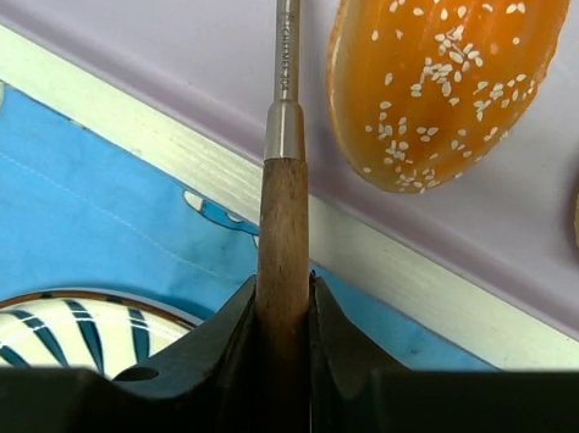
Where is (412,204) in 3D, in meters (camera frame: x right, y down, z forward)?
(0.040, -0.004, 0.155)

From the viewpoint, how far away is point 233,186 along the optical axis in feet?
0.563

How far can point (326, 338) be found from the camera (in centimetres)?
9.5

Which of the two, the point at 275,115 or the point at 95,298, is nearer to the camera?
the point at 275,115

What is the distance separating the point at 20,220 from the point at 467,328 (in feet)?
0.578

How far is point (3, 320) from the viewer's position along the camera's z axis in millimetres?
196

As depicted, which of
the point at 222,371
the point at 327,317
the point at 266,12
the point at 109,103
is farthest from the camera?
the point at 109,103

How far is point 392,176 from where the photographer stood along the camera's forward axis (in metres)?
0.125

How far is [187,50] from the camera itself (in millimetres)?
160

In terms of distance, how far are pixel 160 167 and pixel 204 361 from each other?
0.107 metres

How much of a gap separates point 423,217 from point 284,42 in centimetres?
7.1

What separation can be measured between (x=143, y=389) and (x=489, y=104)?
91 mm

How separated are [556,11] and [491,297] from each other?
9.3 centimetres

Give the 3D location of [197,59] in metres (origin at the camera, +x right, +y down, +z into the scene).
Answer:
(-0.030, -0.052, 0.160)

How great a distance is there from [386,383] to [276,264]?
76 millimetres

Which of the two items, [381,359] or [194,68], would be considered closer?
[381,359]

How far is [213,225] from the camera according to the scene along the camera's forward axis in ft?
0.573

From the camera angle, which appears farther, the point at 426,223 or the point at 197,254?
the point at 197,254

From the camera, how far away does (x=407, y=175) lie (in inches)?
4.82

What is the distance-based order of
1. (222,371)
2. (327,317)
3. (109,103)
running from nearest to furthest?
(222,371) → (327,317) → (109,103)

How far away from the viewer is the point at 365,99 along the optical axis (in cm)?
11.3

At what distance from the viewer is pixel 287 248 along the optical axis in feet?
0.356

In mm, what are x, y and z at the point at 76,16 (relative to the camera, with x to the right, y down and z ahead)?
(-72, -68, 166)
